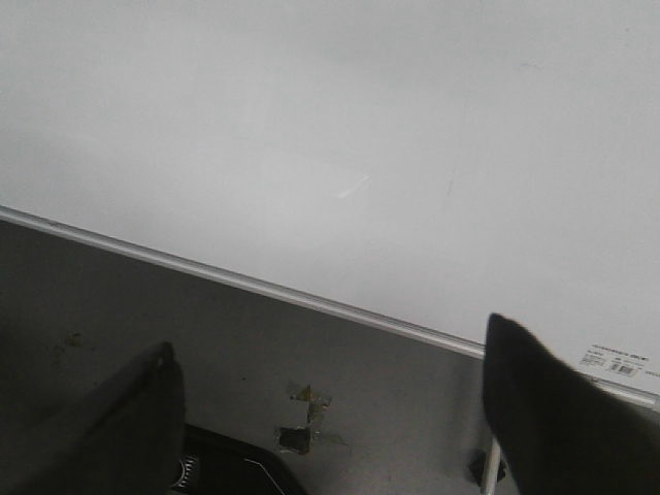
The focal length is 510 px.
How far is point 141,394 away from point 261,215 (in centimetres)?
34.3

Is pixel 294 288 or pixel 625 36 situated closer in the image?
pixel 625 36

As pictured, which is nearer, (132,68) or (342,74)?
(342,74)

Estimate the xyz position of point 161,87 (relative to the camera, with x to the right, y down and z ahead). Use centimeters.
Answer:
(-12.3, -11.1, 38.0)

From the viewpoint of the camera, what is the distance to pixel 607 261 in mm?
376

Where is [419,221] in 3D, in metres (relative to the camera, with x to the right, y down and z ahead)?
(0.072, -0.011, 0.396)

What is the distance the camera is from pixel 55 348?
1.15m

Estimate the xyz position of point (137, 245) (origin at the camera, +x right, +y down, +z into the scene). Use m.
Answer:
(-0.181, 0.010, 0.489)

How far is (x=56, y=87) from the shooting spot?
0.40 m

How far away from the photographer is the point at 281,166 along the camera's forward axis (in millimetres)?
397

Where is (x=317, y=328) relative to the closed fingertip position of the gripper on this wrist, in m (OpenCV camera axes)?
(-0.025, 0.179, 1.037)

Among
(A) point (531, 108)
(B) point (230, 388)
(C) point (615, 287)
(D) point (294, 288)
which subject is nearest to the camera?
(A) point (531, 108)

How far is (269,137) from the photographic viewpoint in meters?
0.38

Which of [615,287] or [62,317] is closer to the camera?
[615,287]

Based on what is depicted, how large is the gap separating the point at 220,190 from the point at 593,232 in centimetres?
28.8

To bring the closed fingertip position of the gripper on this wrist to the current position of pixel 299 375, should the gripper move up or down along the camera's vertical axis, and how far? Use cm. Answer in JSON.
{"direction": "down", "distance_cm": 27.7}

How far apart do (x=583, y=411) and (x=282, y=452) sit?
1.09m

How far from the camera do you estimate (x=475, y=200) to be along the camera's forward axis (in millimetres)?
374

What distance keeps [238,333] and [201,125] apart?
0.82 meters

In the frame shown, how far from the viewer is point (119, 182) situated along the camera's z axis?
44.5cm

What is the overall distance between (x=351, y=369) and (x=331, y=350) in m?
0.06

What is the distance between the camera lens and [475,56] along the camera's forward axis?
315 millimetres

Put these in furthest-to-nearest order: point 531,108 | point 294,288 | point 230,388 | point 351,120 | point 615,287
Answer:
point 230,388
point 294,288
point 615,287
point 351,120
point 531,108

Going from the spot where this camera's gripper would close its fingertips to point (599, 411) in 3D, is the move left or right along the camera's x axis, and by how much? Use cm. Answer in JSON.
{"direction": "right", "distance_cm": 3.8}

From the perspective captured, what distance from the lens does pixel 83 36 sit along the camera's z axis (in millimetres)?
371

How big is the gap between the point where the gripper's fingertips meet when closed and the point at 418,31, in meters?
0.26

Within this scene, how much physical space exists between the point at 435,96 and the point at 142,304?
1005 mm
